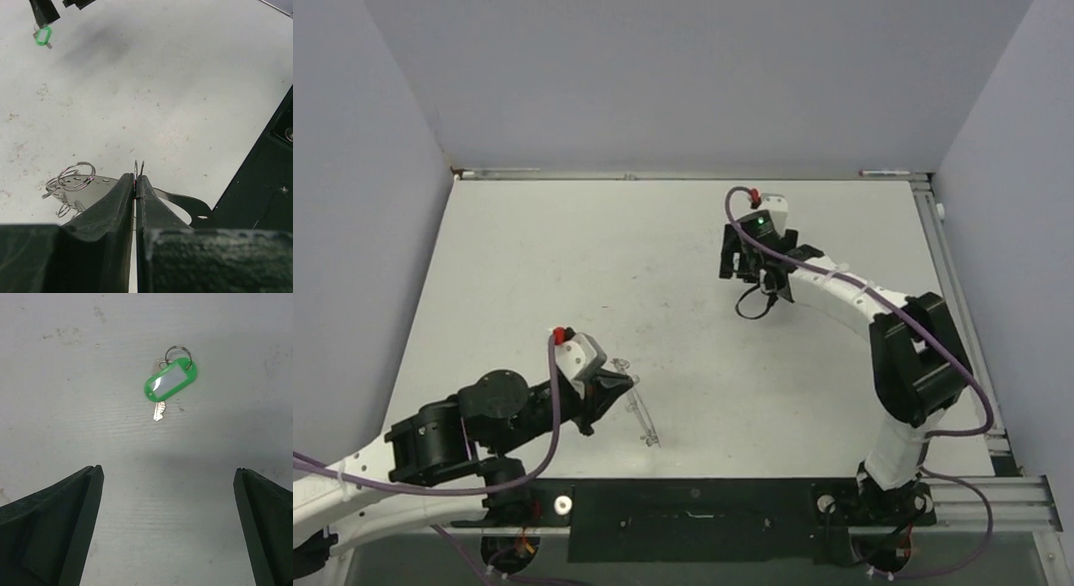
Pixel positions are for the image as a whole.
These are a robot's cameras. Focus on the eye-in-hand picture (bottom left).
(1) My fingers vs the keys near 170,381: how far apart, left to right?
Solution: 2 millimeters right to line up with the keys near 170,381.
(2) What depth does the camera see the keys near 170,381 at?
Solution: The keys near 170,381 sits about 223 millimeters away.
